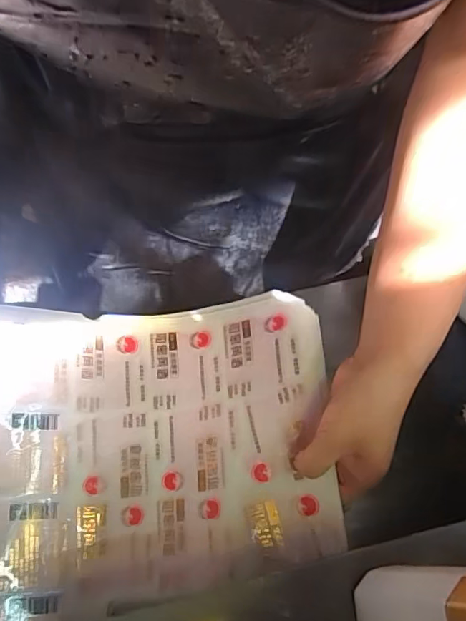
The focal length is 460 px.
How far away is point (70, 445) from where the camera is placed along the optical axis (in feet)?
1.201

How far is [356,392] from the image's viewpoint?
0.324 m

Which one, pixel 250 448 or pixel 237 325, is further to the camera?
pixel 237 325

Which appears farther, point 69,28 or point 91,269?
point 91,269

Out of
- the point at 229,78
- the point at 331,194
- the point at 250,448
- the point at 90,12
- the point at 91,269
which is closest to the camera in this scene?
the point at 90,12

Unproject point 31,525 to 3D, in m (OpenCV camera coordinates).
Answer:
(-0.161, 0.173, 0.329)

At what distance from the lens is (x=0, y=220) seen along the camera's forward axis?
90.8 cm

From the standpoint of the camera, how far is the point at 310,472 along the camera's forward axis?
329 millimetres

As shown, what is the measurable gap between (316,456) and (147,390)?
0.162m

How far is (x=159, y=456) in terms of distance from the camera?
1.243 ft

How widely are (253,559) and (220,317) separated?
0.214 metres

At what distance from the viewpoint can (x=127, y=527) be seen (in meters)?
0.349

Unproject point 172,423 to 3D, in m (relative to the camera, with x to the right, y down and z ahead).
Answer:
(-0.052, 0.101, 0.394)

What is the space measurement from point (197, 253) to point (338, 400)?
29.9cm

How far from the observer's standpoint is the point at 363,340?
35.0 cm

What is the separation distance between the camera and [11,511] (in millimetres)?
325

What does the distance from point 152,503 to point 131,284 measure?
28.5 cm

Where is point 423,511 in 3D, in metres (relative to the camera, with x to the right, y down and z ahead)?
(0.190, 0.204, 0.461)

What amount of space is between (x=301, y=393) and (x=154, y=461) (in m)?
0.135

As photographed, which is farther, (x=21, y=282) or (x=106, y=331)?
(x=21, y=282)

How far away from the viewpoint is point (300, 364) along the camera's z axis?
1.274 ft

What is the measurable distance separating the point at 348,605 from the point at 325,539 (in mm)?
67

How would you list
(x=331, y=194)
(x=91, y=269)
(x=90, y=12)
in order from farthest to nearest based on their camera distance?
(x=91, y=269) → (x=331, y=194) → (x=90, y=12)
